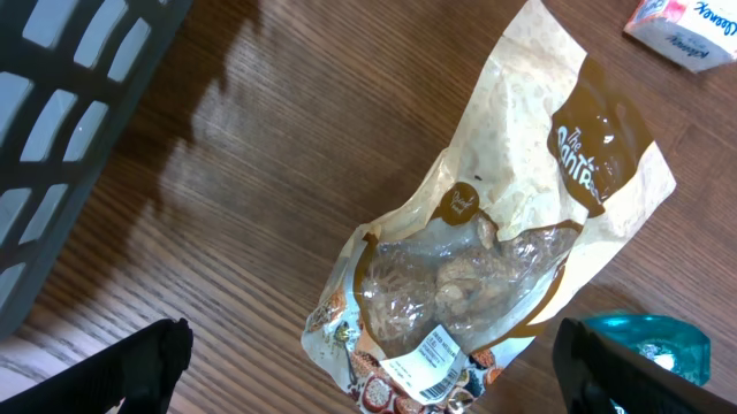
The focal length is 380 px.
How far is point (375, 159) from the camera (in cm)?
21.0
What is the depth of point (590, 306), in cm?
23.3
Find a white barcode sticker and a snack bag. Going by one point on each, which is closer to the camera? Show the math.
White barcode sticker: at (426, 369), depth ≈ 19.4 cm
Snack bag: at (548, 182), depth ≈ 17.4 cm
Comparison: 17.4 < 19.4
Closer to the camera: snack bag
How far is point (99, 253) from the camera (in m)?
0.197
